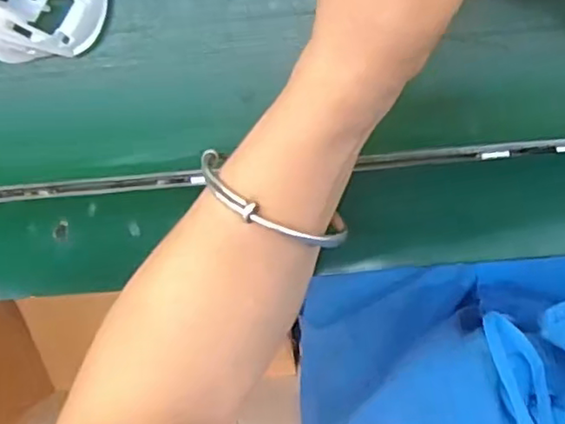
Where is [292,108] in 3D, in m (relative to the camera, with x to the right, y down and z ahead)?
(0.004, -0.038, 0.219)

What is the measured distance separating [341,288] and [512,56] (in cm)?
23.3

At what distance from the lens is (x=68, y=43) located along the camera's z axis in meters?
0.290

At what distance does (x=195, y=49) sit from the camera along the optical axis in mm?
291

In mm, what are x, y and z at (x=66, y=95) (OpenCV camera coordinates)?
(-104, -58, 308)

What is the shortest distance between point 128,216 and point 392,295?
0.191 meters

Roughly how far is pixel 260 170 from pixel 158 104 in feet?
0.324

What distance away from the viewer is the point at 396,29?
7.18 inches

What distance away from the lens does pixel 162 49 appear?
29.4cm

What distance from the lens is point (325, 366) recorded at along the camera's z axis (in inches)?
17.32

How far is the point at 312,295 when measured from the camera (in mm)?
475

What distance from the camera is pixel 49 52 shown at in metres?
0.288

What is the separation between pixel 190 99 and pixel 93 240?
8.3cm

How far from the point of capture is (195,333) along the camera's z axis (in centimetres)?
25.4

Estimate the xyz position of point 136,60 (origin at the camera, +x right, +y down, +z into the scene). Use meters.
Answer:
(-0.069, -0.073, 0.298)

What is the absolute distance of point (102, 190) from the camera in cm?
31.1
